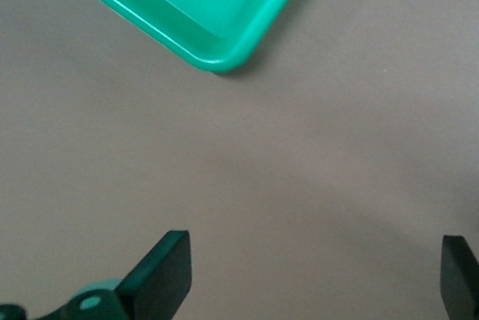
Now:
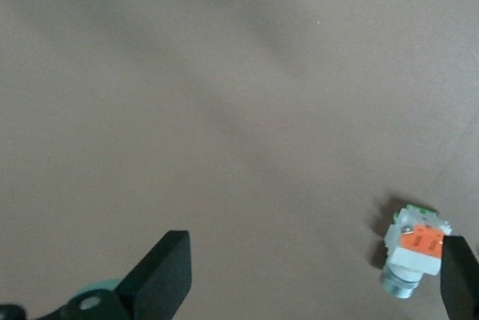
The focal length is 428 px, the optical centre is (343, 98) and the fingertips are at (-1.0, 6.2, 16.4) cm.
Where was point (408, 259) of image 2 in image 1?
out of view
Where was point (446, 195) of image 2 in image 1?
out of view
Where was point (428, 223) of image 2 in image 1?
out of view
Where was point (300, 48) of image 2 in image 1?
[375, 97]
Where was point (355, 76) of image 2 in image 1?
[429, 105]
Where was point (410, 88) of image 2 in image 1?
out of view
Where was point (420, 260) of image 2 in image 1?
out of view
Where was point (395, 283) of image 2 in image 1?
out of view
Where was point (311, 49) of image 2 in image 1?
[384, 94]
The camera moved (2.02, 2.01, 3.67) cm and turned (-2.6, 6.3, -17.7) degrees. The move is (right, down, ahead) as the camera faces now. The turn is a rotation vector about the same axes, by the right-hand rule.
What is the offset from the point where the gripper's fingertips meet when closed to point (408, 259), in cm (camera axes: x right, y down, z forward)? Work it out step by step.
In image 1: out of view, so can't triangulate
Depth ≈ 29.8 cm
Right of the camera = (x - centre x) × depth / focal length = (408 - 343) × 29.8 / 428 = 4.5 cm
Down from the camera = (y - centre y) × depth / focal length = (259 - 98) × 29.8 / 428 = 11.2 cm
From the fingertips = (right, down, depth) - fingertips = (4.5, 11.2, 29.8) - (-1.0, 6.2, 16.4) = (5.5, 5.0, 13.4) cm
Between the fingers? no
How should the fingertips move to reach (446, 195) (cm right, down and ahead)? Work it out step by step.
In image 1: out of view, so can't triangulate
Depth ≈ 31.8 cm
Right of the camera = (x - centre x) × depth / focal length = (446 - 343) × 31.8 / 428 = 7.7 cm
Down from the camera = (y - centre y) × depth / focal length = (195 - 98) × 31.8 / 428 = 7.2 cm
From the fingertips = (right, down, depth) - fingertips = (7.7, 7.2, 31.8) - (-1.0, 6.2, 16.4) = (8.7, 1.0, 15.4) cm
Between the fingers? no
